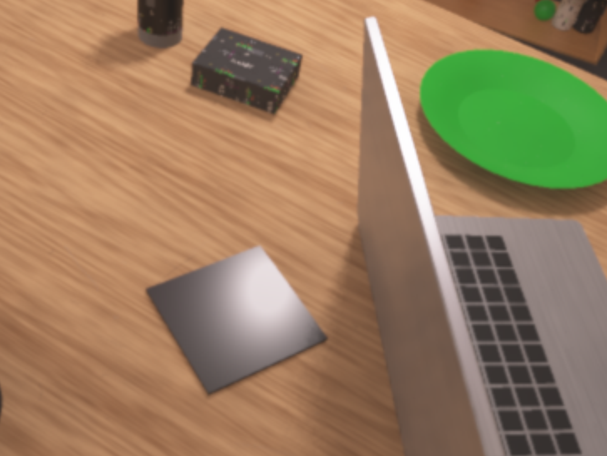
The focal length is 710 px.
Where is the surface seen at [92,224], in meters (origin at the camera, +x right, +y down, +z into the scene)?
(-0.174, -0.002, 0.583)

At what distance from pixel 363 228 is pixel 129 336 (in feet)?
0.688

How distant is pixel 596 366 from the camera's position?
55.1cm

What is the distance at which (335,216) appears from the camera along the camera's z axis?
63.4 centimetres

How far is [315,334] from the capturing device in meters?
0.539

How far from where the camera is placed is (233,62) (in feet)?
2.349

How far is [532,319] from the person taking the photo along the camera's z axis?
57.2 centimetres

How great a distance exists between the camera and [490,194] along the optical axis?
68.7 cm

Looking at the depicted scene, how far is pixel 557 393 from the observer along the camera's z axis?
1.729 ft

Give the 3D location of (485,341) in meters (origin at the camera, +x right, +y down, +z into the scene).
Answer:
(0.143, 0.089, 0.551)

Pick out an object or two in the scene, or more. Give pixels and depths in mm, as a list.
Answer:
- box [246,70]: 710 mm
- laptop [544,378]: 534 mm
- plate [524,119]: 771 mm

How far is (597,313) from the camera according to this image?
589mm
